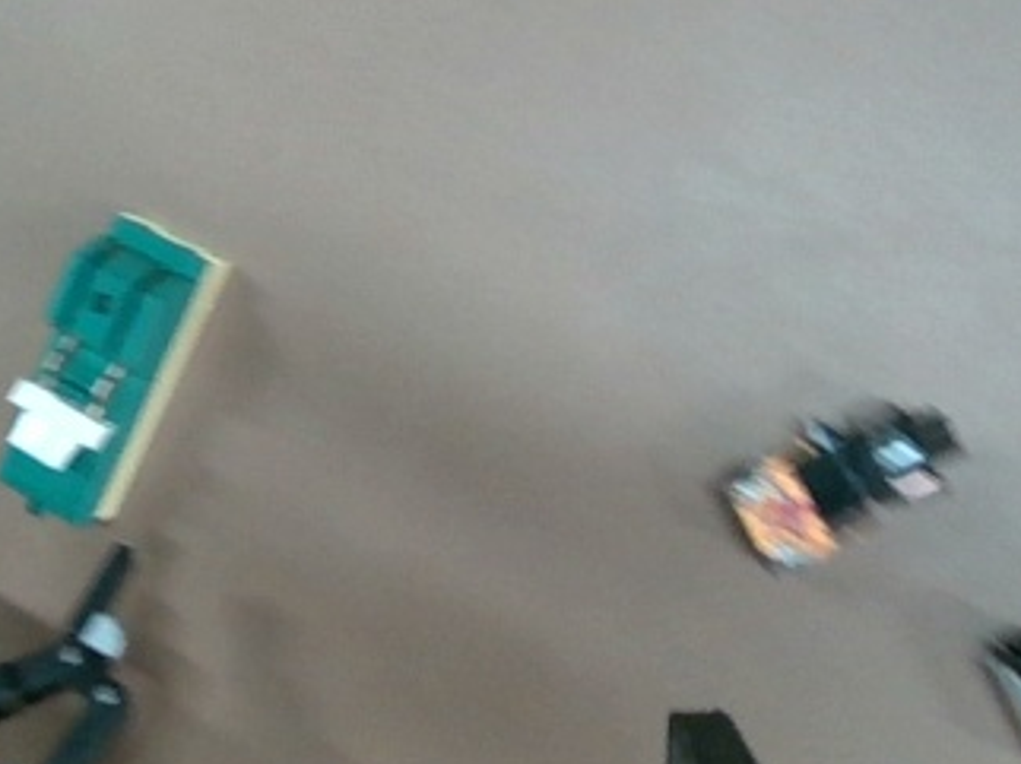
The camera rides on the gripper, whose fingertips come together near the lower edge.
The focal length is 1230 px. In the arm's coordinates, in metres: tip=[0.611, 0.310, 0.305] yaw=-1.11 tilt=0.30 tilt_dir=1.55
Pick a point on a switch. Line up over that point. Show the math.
Switch: pixel (106, 366)
Going straight down, the gripper lands at: (566, 475)
Offset right in the picture ~ -0.172 m
Offset up in the picture ~ 0.043 m
Picture right, in the arm's axes = (cos(yaw), sin(yaw)) = (cos(-1.11), sin(-1.11)) = (0.445, -0.896)
Picture up, in the arm's axes = (-sin(yaw), cos(yaw)) = (0.896, 0.445)
Move = offset right * picture right + offset up * picture up = -0.172 * (0.445, -0.896) + 0.043 * (0.896, 0.445) = (-0.038, 0.173) m
Target = tip + move = (0.611, 0.310) + (-0.038, 0.173) = (0.573, 0.483) m
Distance to move = sqrt((-0.038)**2 + 0.173**2) = 0.177 m
Lined up before moving (within 0.02 m)? 0.177 >= 0.02, so no
